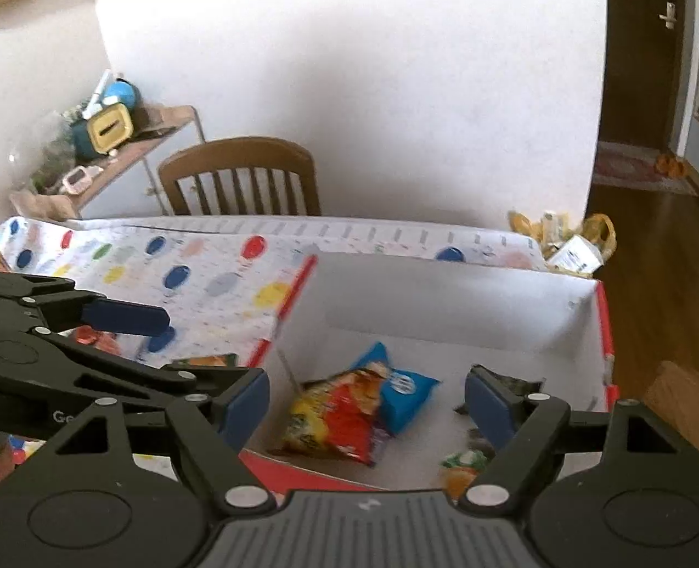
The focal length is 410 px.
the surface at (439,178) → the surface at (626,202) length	137.2cm
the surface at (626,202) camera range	183.5cm
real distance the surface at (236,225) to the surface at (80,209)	51.3cm
